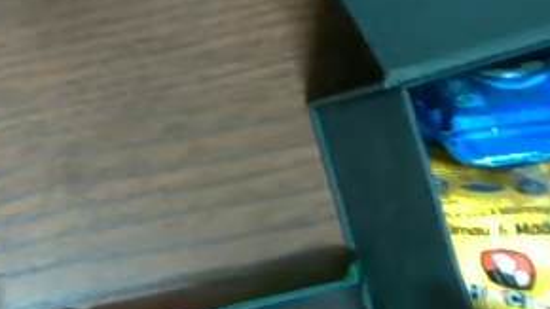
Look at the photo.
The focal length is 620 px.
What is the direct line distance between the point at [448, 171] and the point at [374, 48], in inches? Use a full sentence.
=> The actual distance between the point at [448, 171] and the point at [374, 48] is close to 2.3 in.
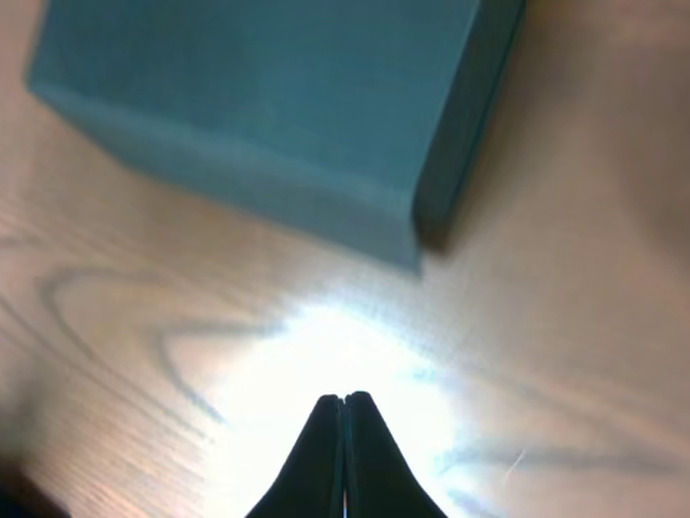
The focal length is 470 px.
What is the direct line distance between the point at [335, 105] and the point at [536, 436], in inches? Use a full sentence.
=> The actual distance between the point at [335, 105] and the point at [536, 436] is close to 7.0 in.
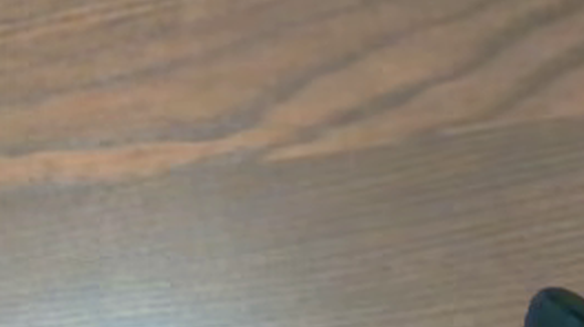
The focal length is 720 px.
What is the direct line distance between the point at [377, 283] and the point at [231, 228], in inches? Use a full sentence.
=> The actual distance between the point at [377, 283] and the point at [231, 228] is close to 2.6 in.
